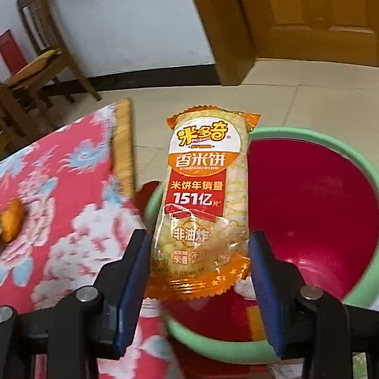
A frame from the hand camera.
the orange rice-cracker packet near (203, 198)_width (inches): 1.4
